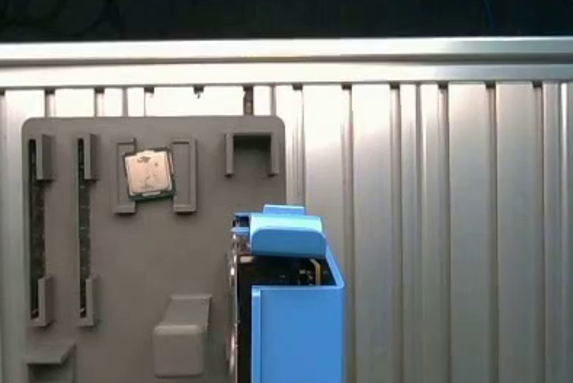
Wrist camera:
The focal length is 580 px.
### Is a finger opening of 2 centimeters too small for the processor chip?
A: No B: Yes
B

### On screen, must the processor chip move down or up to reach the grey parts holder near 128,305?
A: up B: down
B

